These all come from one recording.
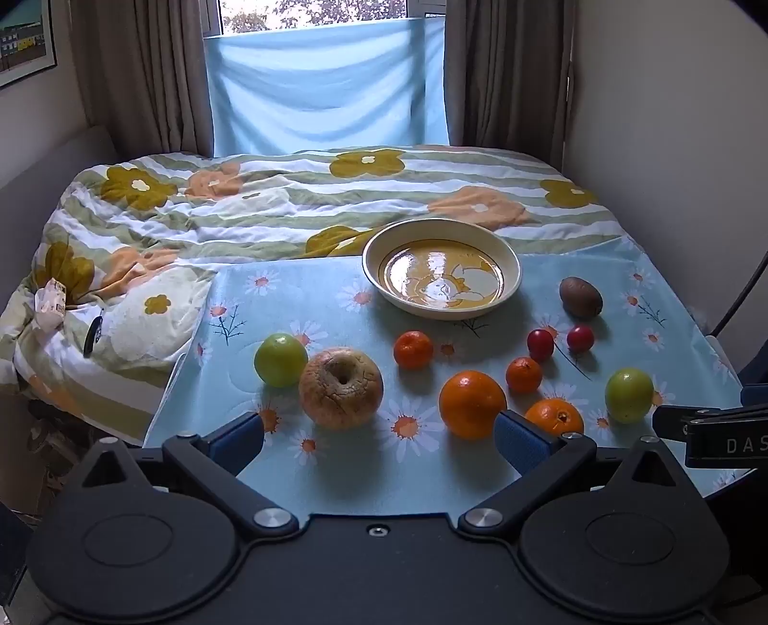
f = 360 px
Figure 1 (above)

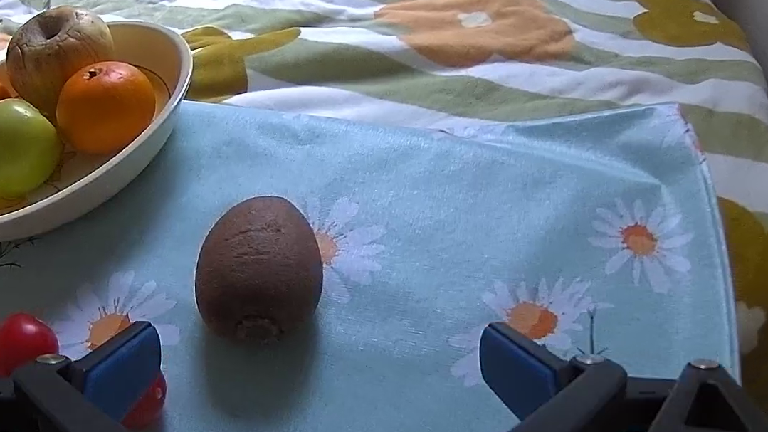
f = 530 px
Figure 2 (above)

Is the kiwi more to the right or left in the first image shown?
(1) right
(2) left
(1)
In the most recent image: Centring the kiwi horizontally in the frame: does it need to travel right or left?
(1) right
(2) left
(1)
